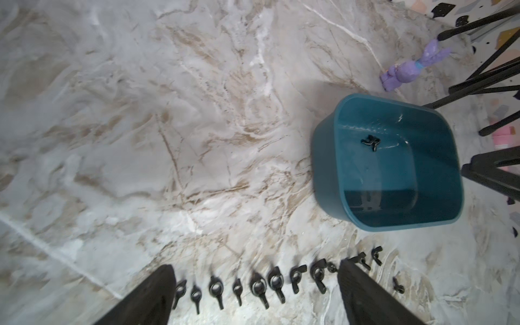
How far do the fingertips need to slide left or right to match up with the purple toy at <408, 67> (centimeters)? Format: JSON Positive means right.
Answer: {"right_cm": 25.6}
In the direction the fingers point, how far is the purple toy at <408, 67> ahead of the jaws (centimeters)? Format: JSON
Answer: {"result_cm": 28.4}
